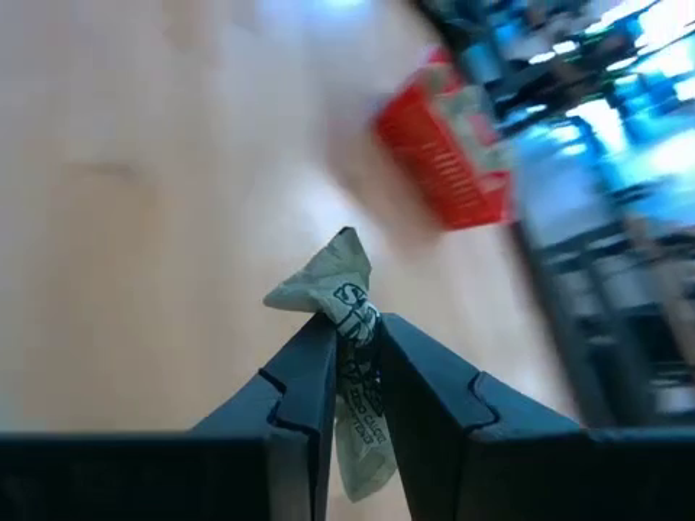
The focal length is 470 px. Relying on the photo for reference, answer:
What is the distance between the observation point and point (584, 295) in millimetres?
2961

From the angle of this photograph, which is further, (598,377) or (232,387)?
(598,377)

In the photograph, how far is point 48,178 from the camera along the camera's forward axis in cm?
16.8

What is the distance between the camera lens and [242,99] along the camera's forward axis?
28.0cm

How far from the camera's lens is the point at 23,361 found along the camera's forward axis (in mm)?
139

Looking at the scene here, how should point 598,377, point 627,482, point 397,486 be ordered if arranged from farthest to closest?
1. point 598,377
2. point 397,486
3. point 627,482

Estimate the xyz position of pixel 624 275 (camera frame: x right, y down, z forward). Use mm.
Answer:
(1644, 90, 2884)

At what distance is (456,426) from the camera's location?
6.1cm

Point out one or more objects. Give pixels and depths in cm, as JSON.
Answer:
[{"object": "red basket", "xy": [449, 138], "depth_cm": 37.9}]

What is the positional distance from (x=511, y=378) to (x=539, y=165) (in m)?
3.153

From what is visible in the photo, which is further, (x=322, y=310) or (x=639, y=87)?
(x=639, y=87)

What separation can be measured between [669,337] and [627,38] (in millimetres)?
1825

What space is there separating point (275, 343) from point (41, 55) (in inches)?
6.25

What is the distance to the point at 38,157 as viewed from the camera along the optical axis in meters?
0.168

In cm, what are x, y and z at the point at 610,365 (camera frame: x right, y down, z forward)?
(143.9, 57.7, 266.1)

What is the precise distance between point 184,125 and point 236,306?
0.097m

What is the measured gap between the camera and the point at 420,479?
7.7 cm

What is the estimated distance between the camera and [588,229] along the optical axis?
305.7cm
